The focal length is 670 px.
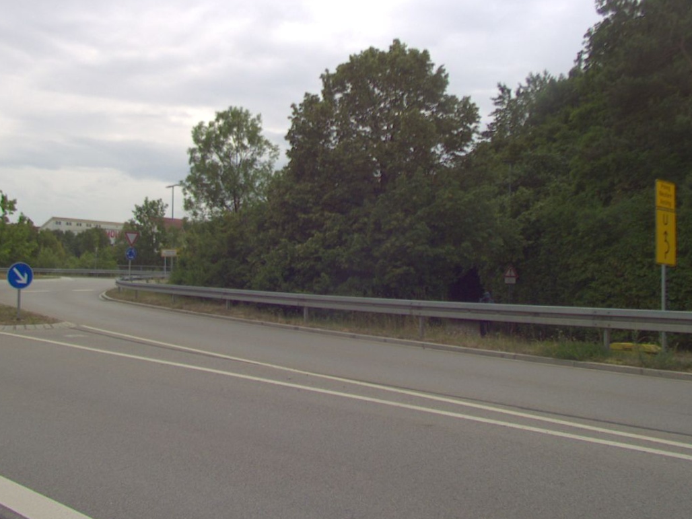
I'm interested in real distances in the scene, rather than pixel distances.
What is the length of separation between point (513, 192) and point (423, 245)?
883cm

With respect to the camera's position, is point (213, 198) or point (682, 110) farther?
point (213, 198)

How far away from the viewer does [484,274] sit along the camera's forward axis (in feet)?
133

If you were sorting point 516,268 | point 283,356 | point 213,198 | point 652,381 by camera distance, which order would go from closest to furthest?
point 652,381 → point 283,356 → point 516,268 → point 213,198

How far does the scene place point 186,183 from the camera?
32826 mm

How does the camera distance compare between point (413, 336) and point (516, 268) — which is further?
point (516, 268)

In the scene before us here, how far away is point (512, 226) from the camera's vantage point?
2238cm

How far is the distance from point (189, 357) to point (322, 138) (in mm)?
13800

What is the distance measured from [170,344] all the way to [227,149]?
2320 cm

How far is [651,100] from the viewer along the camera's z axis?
20.8 meters

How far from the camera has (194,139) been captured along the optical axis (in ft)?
103

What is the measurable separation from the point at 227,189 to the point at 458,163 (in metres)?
12.6

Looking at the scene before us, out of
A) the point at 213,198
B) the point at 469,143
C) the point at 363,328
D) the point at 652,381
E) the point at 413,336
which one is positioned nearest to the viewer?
the point at 652,381

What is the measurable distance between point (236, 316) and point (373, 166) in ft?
18.9

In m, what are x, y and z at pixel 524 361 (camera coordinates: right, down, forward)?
(2.81, 1.58, 11.12)

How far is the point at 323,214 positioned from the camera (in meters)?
20.5

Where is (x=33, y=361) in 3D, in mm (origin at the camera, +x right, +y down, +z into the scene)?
(-4589, 1462, 9451)

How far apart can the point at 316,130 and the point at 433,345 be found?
405 inches

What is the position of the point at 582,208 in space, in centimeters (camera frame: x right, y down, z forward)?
(699, -148, 2095)

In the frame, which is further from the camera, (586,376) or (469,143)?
(469,143)

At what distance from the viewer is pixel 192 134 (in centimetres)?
3102

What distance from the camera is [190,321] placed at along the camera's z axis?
17.8 meters

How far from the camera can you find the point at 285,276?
1988 centimetres
